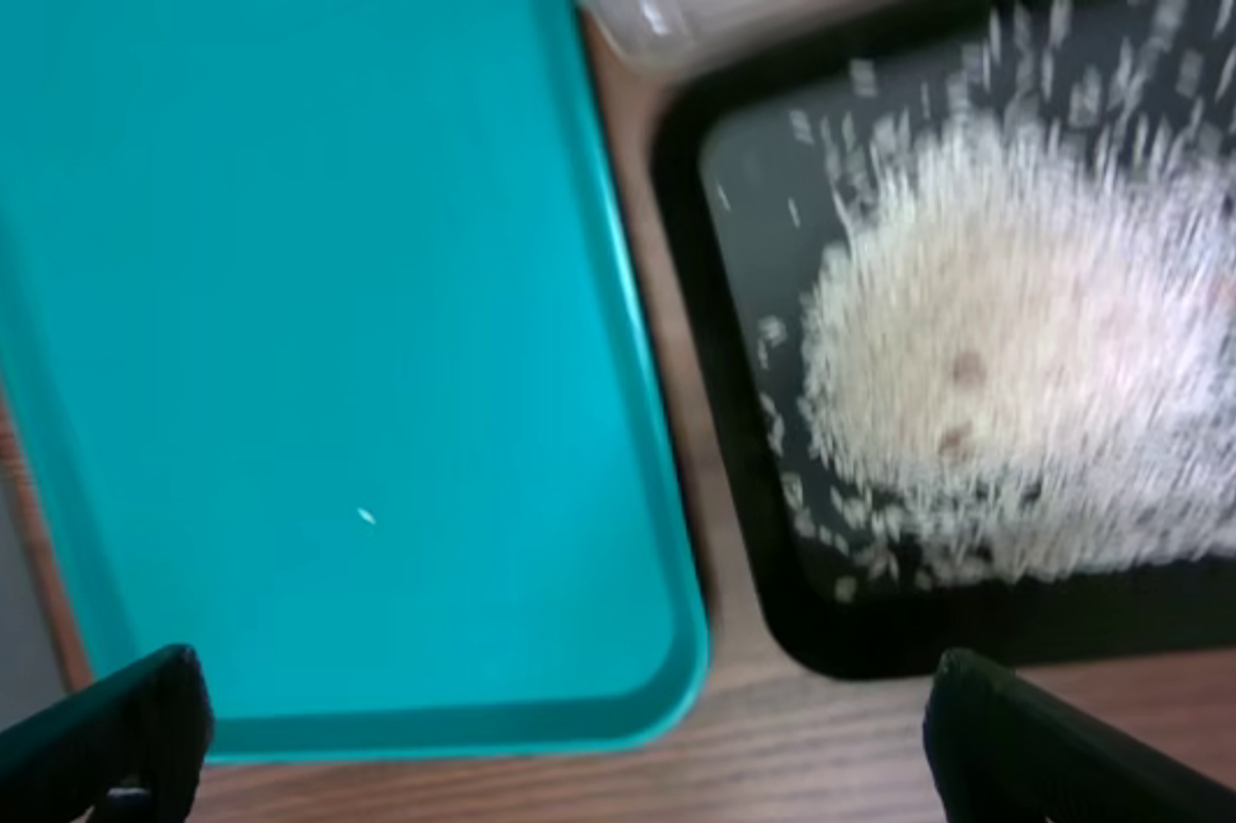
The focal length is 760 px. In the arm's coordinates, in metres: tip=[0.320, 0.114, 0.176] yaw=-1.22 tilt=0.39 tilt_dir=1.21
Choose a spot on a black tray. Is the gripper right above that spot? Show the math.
Black tray: at (1202, 603)
Going straight down, the gripper lands at: (714, 432)
Offset right in the image ≈ 0.139 m
Offset up in the image ≈ -0.038 m
Image right, in the arm's axes = (cos(yaw), sin(yaw)) = (cos(-1.22), sin(-1.22)) = (0.344, -0.939)
Image up, in the arm's axes = (-sin(yaw), cos(yaw)) = (0.939, 0.344)
Move = offset right * image right + offset up * image up = 0.139 * (0.344, -0.939) + (-0.038) * (0.939, 0.344) = (0.012, -0.144) m
Goal = tip + move = (0.320, 0.114) + (0.012, -0.144) = (0.332, -0.030) m
Distance to move = sqrt(0.012^2 + (-0.144)^2) = 0.144 m
Lined up (within 0.02 m)? 0.144 >= 0.02, so no
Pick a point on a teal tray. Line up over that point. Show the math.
Teal tray: at (274, 188)
Going straight down, the gripper lands at: (714, 432)
Offset right in the image ≈ -0.178 m
Offset up in the image ≈ 0.086 m
Image right, in the arm's axes = (cos(yaw), sin(yaw)) = (cos(-1.22), sin(-1.22)) = (0.344, -0.939)
Image up, in the arm's axes = (-sin(yaw), cos(yaw)) = (0.939, 0.344)
Move = offset right * image right + offset up * image up = -0.178 * (0.344, -0.939) + 0.086 * (0.939, 0.344) = (0.020, 0.197) m
Goal = tip + move = (0.320, 0.114) + (0.020, 0.197) = (0.340, 0.311) m
Distance to move = sqrt(0.020^2 + 0.197^2) = 0.198 m
Lined up to begin with (within 0.02 m)? 0.198 >= 0.02, so no
